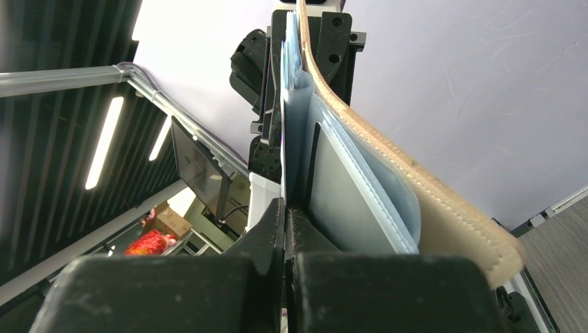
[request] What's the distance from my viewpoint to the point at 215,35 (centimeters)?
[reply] 68.6
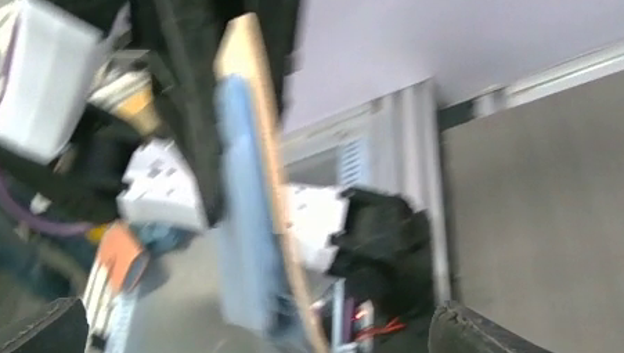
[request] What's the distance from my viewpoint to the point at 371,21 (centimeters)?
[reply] 75.1
